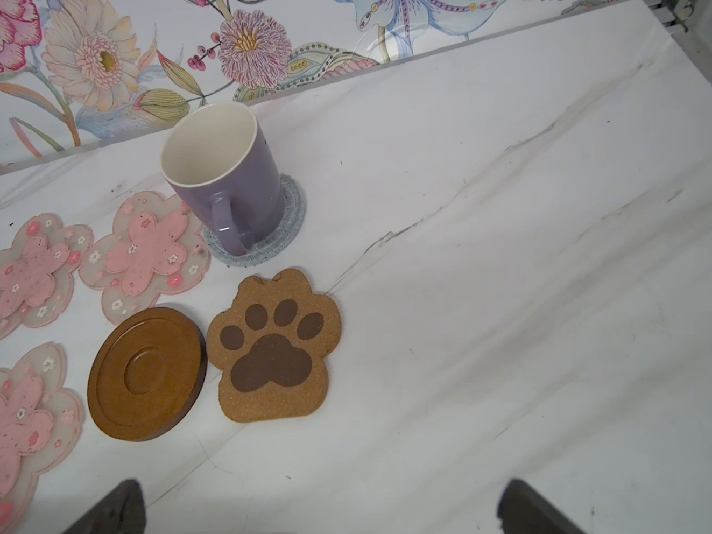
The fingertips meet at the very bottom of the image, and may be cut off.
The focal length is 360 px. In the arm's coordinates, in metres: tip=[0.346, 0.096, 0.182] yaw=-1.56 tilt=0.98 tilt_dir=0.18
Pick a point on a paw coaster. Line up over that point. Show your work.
Paw coaster: pixel (272, 337)
Where the gripper would land: (375, 501)
Error right in the picture ≈ -0.075 m
Error up in the picture ≈ 0.113 m
Picture right, in the arm's axes = (cos(yaw), sin(yaw)) = (cos(-1.56), sin(-1.56)) = (0.011, -1.000)
Picture up, in the arm's axes = (-sin(yaw), cos(yaw)) = (1.000, 0.011)
Move = error right × picture right + error up × picture up = -0.075 × (0.011, -1.000) + 0.113 × (1.000, 0.011) = (0.112, 0.076) m
Goal = tip + move = (0.346, 0.096) + (0.112, 0.076) = (0.458, 0.172) m
Length of the move = √(0.112² + 0.076²) = 0.135 m
Lined up before moving (within 0.02 m)? 0.135 ≥ 0.02, so no
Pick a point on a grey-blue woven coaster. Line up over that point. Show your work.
Grey-blue woven coaster: pixel (268, 248)
Where the gripper would land: (375, 501)
Error right in the picture ≈ -0.083 m
Error up in the picture ≈ 0.198 m
Picture right, in the arm's axes = (cos(yaw), sin(yaw)) = (cos(-1.56), sin(-1.56)) = (0.011, -1.000)
Picture up, in the arm's axes = (-sin(yaw), cos(yaw)) = (1.000, 0.011)
Move = error right × picture right + error up × picture up = -0.083 × (0.011, -1.000) + 0.198 × (1.000, 0.011) = (0.197, 0.085) m
Goal = tip + move = (0.346, 0.096) + (0.197, 0.085) = (0.543, 0.181) m
Length of the move = √(0.197² + 0.085²) = 0.215 m
Lined up before moving (within 0.02 m)? 0.215 ≥ 0.02, so no
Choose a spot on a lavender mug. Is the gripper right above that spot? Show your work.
Lavender mug: pixel (218, 135)
Where the gripper would land: (375, 501)
Error right in the picture ≈ -0.108 m
Error up in the picture ≈ 0.268 m
Picture right, in the arm's axes = (cos(yaw), sin(yaw)) = (cos(-1.56), sin(-1.56)) = (0.011, -1.000)
Picture up, in the arm's axes = (-sin(yaw), cos(yaw)) = (1.000, 0.011)
Move = error right × picture right + error up × picture up = -0.108 × (0.011, -1.000) + 0.268 × (1.000, 0.011) = (0.267, 0.111) m
Goal = tip + move = (0.346, 0.096) + (0.267, 0.111) = (0.613, 0.207) m
Length of the move = √(0.267² + 0.111²) = 0.289 m
Lined up (within 0.02 m)? 0.289 ≥ 0.02, so no
